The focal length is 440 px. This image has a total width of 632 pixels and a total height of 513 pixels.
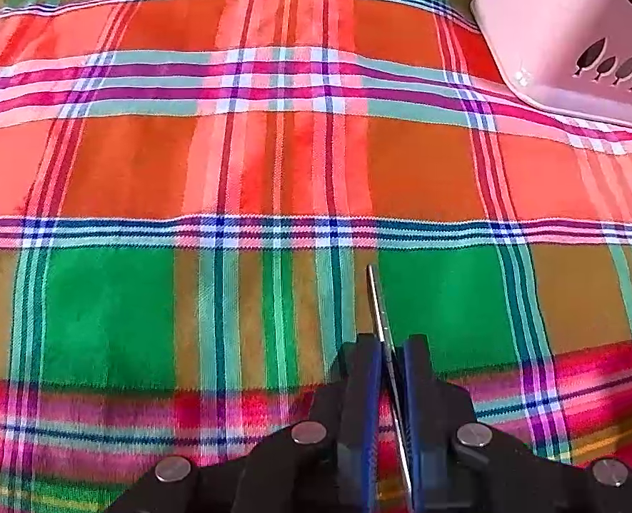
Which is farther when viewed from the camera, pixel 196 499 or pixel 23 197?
pixel 23 197

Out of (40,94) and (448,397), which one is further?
(40,94)

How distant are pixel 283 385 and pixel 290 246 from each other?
43mm

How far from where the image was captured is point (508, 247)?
0.15m

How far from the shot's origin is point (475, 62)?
0.19 metres

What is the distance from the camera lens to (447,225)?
0.15 metres

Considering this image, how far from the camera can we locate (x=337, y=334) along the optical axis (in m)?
0.13

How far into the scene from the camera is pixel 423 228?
0.479 ft

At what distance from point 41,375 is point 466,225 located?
0.494 feet

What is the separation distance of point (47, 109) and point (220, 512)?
160 mm

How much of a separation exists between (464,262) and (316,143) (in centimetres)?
6.7

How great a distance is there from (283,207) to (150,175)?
0.05 metres

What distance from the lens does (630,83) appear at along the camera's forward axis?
0.17 m

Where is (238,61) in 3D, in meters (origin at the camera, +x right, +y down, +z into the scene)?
(-0.035, -0.080, 0.169)

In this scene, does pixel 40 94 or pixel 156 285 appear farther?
pixel 40 94

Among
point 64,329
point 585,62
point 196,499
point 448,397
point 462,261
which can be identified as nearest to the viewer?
point 196,499

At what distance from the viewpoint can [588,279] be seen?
0.14 metres

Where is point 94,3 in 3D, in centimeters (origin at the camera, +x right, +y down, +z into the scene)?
(-12.2, -12.6, 18.0)

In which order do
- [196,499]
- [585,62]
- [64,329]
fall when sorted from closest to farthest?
[196,499] → [64,329] → [585,62]

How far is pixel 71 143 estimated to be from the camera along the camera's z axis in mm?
143

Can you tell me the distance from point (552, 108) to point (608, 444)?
0.16m

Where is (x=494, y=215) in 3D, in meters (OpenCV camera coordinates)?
(0.065, -0.015, 0.152)

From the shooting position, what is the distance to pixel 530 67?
0.590 ft
